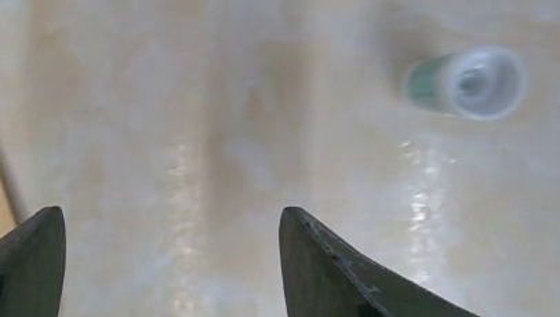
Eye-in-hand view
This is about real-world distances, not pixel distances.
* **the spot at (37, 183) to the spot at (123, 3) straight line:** 3 inches
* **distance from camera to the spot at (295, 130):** 10 inches
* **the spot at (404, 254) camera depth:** 10 inches
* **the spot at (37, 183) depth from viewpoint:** 10 inches
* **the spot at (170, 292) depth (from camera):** 10 inches
